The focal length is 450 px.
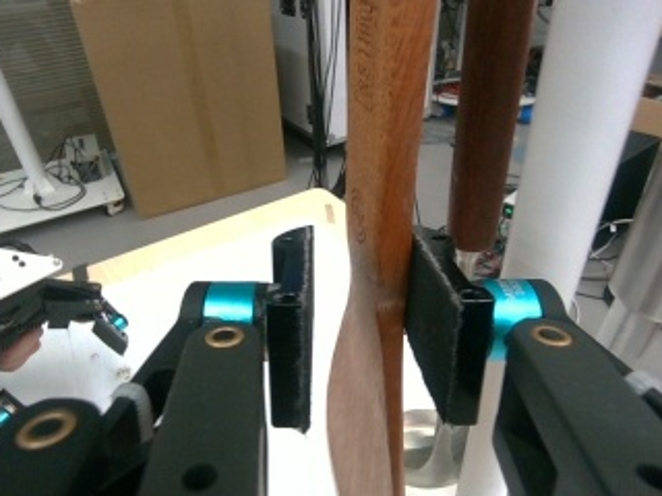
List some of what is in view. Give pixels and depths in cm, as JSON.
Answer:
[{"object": "dark handle", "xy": [489, 125], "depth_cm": 13.0}]

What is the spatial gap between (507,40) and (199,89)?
197.0cm

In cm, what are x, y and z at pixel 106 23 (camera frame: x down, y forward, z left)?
(-81.9, 159.3, 81.9)

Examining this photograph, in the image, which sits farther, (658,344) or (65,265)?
(65,265)

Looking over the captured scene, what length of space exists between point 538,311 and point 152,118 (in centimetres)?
201.2

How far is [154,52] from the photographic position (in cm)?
172.3

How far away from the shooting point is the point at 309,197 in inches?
33.30

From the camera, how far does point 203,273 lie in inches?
25.22

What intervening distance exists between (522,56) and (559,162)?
4.1 cm

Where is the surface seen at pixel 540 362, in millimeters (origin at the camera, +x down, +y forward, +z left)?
(16, 65, -30)

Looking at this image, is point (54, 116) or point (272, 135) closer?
point (272, 135)

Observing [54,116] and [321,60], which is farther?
[54,116]

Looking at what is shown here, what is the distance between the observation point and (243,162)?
2.159 metres

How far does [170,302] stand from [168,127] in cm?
151.2

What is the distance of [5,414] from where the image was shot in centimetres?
32.5

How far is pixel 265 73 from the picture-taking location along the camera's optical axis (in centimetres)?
200.8

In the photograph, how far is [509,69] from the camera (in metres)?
0.123

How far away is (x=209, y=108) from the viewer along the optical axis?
1.948 meters
